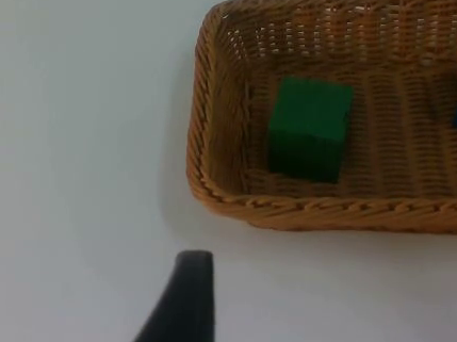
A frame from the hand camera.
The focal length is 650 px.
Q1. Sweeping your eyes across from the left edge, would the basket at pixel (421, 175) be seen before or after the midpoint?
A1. after

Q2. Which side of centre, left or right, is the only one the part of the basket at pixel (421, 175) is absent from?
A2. left

